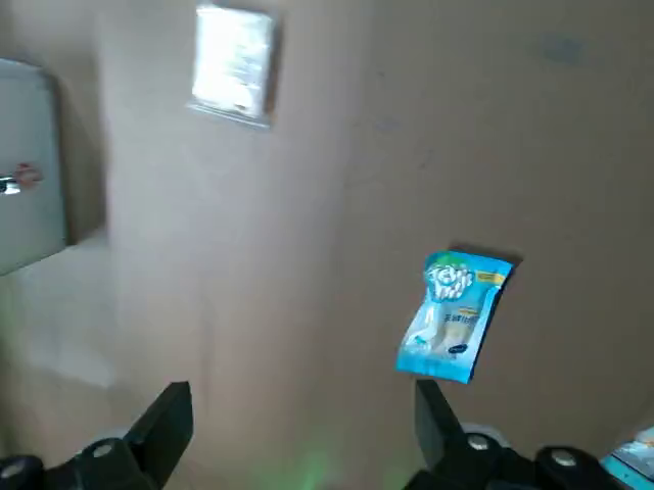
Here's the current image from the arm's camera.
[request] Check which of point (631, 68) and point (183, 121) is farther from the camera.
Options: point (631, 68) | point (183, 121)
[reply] point (183, 121)
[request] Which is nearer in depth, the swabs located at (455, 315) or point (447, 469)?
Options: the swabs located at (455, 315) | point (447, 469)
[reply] point (447, 469)
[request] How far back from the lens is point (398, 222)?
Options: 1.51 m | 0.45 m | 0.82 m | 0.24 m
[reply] 0.45 m
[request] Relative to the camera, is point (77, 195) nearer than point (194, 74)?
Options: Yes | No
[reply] No
